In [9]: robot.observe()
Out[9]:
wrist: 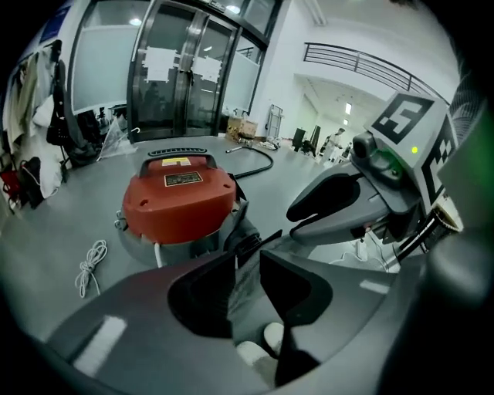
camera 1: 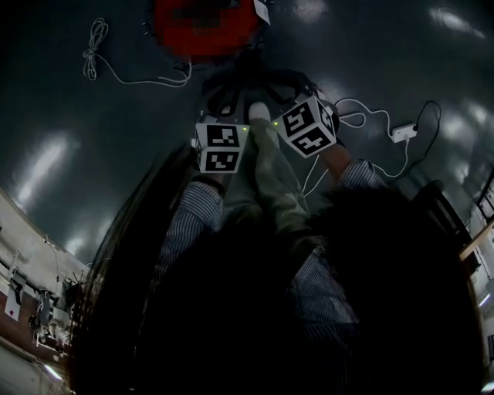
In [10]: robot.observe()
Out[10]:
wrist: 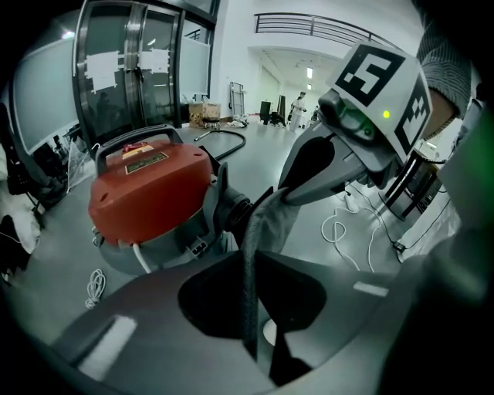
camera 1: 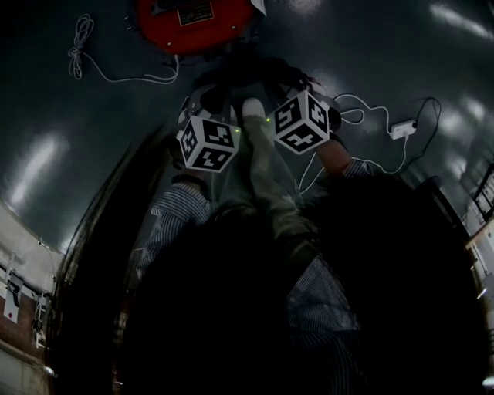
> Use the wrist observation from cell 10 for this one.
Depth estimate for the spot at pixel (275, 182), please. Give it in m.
0.87 m
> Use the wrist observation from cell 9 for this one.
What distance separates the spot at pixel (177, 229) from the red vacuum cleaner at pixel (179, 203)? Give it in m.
0.04 m
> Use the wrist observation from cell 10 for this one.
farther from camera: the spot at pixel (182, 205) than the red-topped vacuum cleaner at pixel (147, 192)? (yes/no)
Yes
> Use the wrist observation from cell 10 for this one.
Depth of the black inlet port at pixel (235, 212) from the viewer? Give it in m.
0.15 m
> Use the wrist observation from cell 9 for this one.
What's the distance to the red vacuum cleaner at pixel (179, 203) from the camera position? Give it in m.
0.13 m
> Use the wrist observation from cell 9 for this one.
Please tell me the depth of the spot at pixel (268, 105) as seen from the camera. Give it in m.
2.62 m
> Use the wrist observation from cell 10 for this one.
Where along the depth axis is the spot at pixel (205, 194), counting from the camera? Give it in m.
0.15 m
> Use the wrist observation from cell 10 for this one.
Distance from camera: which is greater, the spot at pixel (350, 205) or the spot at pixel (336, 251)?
The spot at pixel (350, 205)
